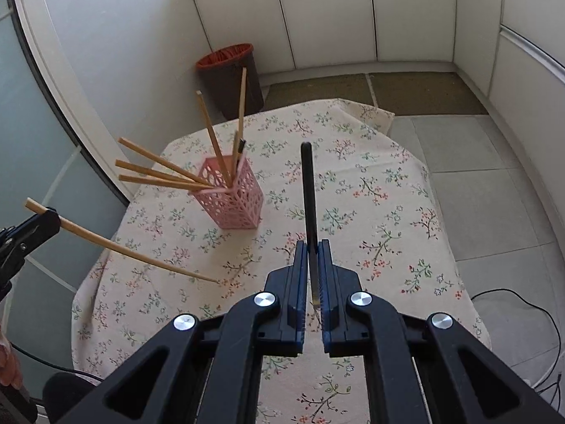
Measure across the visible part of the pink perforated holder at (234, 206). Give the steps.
Actual size ≈ 12.3 cm
Opposite edges: (210, 157), (242, 228)
Apparent size = √((242 - 210)² + (228 - 157)²) = 78 px
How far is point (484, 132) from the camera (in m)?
0.820
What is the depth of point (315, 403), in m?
0.218
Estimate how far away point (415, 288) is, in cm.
29.2
